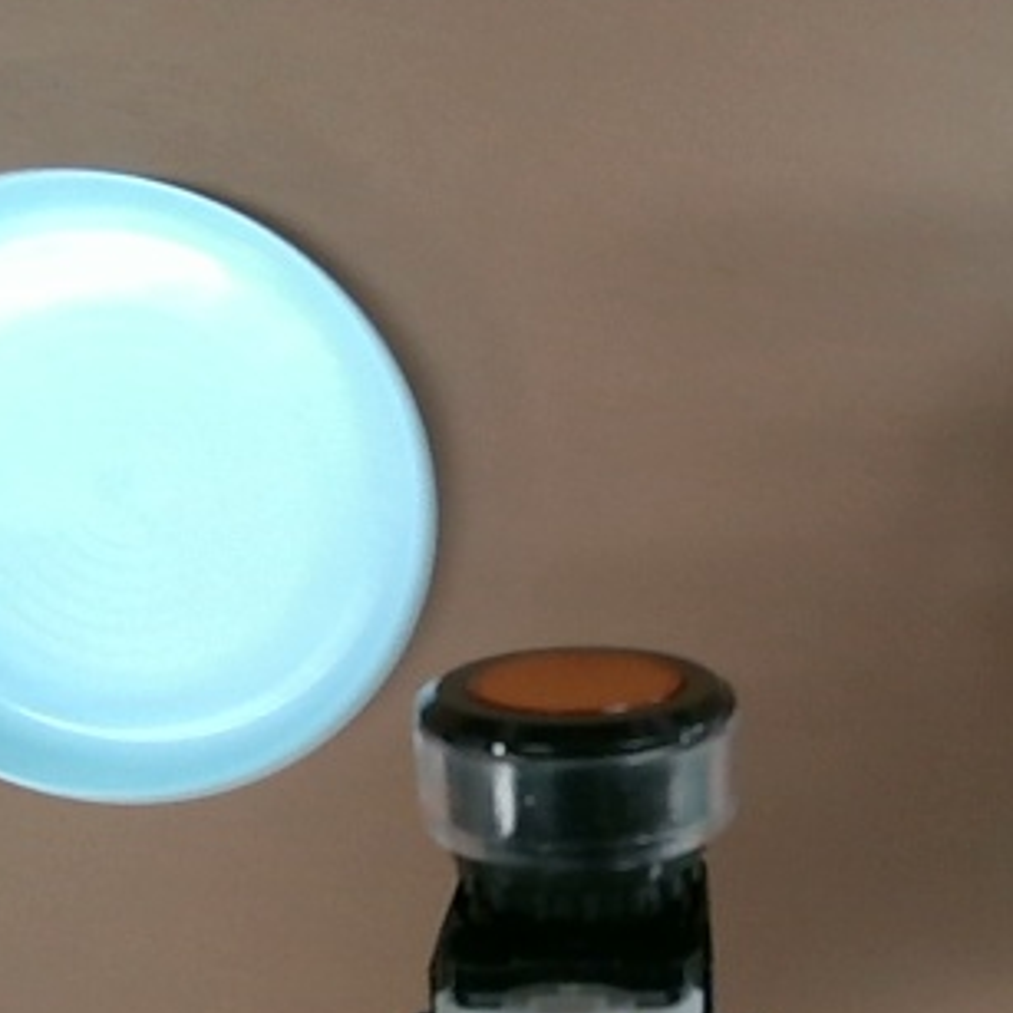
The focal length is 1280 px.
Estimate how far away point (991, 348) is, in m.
0.418
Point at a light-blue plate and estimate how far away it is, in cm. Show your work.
Position in the image: (100, 473)
Opposite edges: (95, 173), (95, 796)
Span in pixels = 796 - 173 = 623 px
Actual span: about 18.5 cm
Distance = focal length * actual span / span in pixels = 1280 * 18.5 / 623 = 38.0 cm
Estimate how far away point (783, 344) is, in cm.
40.7
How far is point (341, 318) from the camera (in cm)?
37.1
